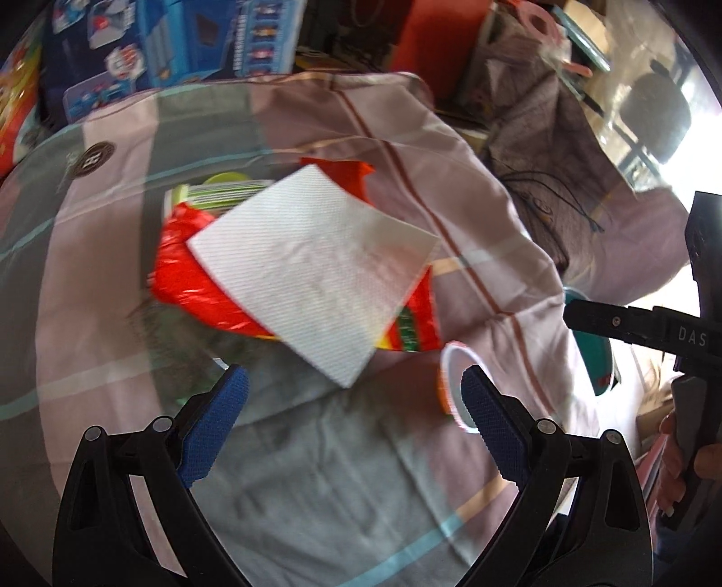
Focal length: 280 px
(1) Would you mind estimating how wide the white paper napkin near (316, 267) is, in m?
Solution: About 0.132 m
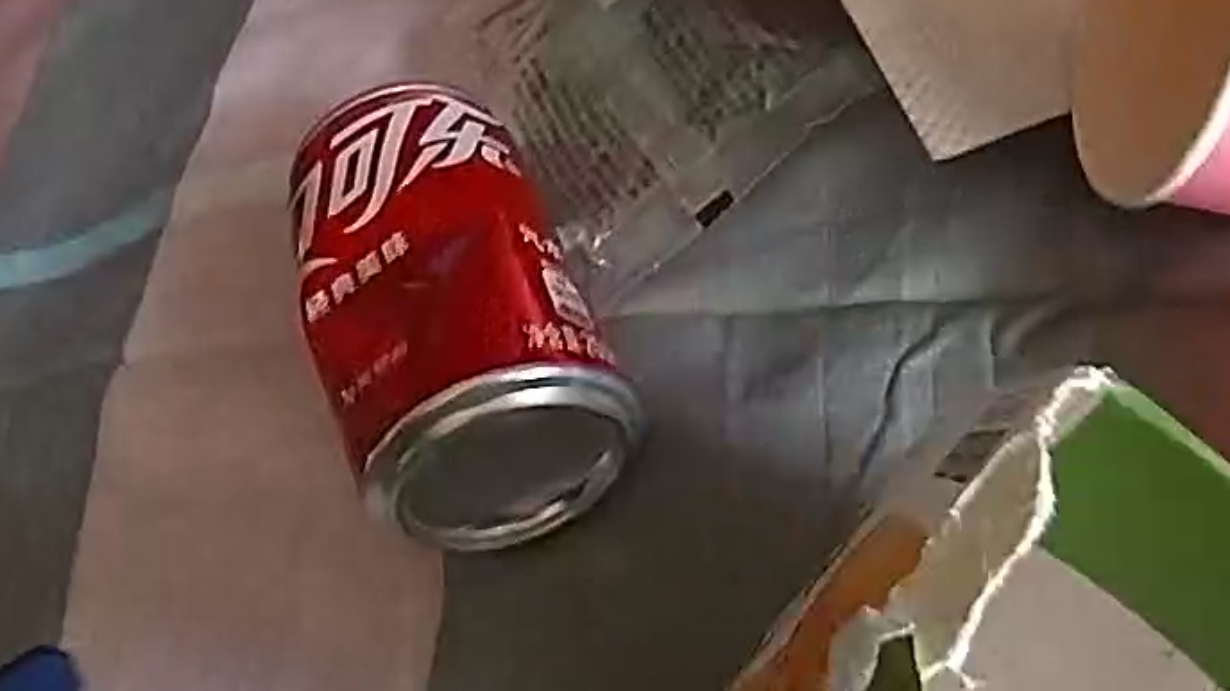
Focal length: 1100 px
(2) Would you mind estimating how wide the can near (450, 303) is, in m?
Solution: About 0.054 m
